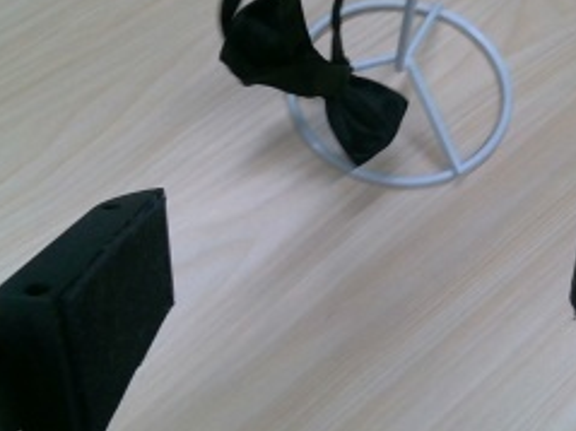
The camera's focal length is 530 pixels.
[request] ok so the spot at (x=430, y=6) and the spot at (x=275, y=357), which one is further away from the camera in this shot
Return JSON.
[reply] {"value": "spot at (x=430, y=6)"}
[request] How far is the spot at (x=372, y=27) from where the picture was taken in mm? Return JSON.
[reply] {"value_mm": 338}
[request] distance from camera to the spot at (x=42, y=174) in mm? Return JSON.
[reply] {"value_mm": 308}
[request] what's the real distance the spot at (x=42, y=174) to the spot at (x=37, y=44)
(Unit: mm) Return JSON.
[reply] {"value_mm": 95}
[request] Could you figure out which of the spot at (x=302, y=410) and the spot at (x=37, y=44) is farther away? Return JSON.
[reply] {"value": "spot at (x=37, y=44)"}
